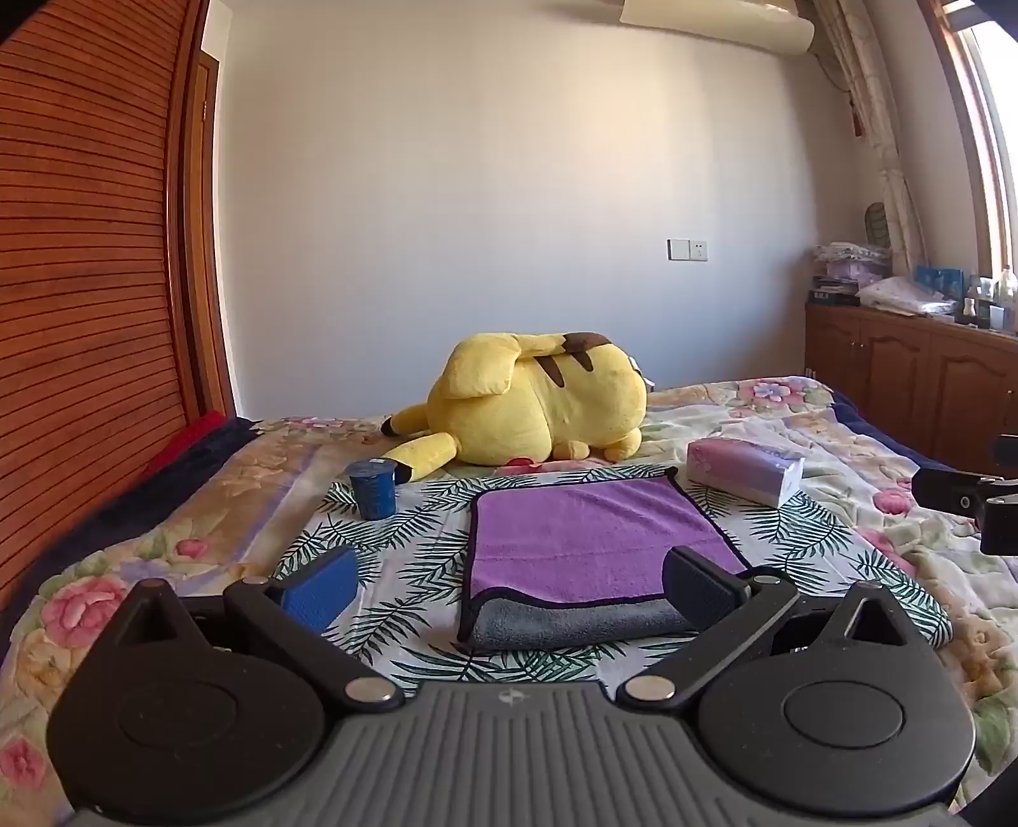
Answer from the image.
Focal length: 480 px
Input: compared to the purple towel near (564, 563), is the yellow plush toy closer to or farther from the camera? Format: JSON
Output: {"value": "farther"}
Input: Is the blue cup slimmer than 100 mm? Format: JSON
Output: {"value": true}
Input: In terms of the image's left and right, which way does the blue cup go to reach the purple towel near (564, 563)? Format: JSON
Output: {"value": "right"}
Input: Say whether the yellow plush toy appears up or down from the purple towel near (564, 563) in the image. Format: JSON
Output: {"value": "up"}
